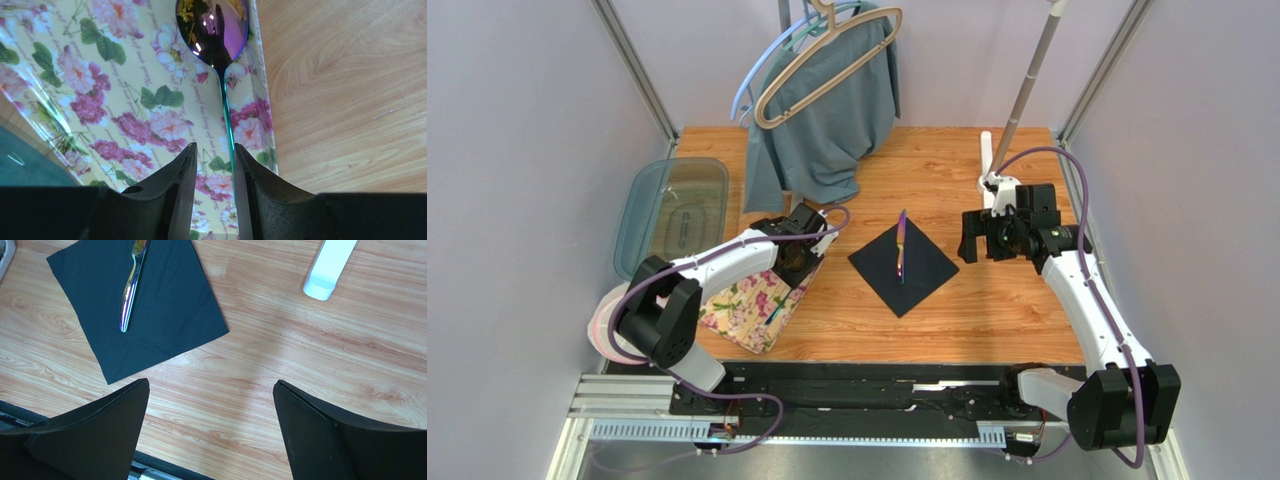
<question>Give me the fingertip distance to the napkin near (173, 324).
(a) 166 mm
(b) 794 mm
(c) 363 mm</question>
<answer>a</answer>
